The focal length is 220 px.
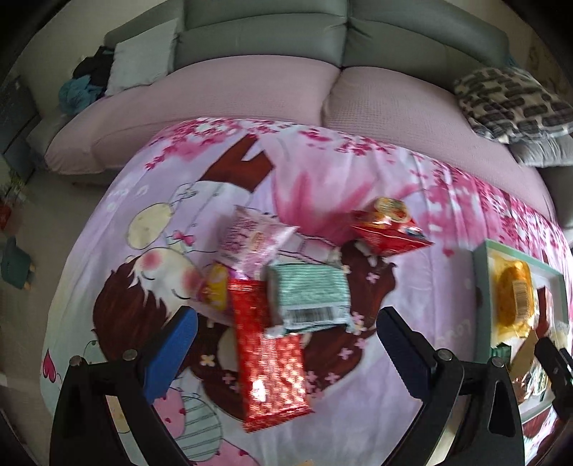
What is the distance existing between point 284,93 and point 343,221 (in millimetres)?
370

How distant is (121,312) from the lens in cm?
17.5

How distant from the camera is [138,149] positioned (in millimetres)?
462

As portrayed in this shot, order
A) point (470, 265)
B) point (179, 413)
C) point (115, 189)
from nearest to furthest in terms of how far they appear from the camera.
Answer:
point (179, 413), point (470, 265), point (115, 189)

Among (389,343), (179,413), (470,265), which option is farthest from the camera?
(470,265)

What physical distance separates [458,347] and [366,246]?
5.94 inches

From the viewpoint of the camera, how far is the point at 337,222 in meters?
0.227

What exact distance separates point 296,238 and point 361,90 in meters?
0.442

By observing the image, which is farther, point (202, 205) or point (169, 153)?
point (169, 153)

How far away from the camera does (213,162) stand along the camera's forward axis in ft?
0.877

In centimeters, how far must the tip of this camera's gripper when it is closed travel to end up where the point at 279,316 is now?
2.4

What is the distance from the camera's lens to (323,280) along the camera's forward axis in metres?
0.170

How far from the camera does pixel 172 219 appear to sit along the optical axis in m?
0.222

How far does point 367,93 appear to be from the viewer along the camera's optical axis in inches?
15.57

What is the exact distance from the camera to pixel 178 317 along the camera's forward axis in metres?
0.090

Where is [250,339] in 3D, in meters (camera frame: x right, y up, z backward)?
(-0.026, -0.067, -0.148)

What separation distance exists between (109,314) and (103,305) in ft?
0.048

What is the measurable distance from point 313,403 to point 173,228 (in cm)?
21.9

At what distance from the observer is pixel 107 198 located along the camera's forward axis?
248 millimetres

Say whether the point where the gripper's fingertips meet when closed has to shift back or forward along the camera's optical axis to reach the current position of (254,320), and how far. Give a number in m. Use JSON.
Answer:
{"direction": "forward", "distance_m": 0.027}

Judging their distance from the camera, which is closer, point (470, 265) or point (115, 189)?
point (470, 265)

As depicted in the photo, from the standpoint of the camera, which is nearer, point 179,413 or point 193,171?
point 179,413

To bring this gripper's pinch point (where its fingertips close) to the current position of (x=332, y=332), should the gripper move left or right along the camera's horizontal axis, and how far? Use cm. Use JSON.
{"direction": "right", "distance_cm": 4.0}

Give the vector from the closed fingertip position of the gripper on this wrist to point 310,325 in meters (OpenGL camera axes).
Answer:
(0.018, -0.022, -0.020)

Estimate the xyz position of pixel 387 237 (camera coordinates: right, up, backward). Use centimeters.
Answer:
(8.4, 0.8, -16.8)

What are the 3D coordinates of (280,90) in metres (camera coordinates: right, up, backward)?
(-0.012, 0.356, -0.412)

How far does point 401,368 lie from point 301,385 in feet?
0.331
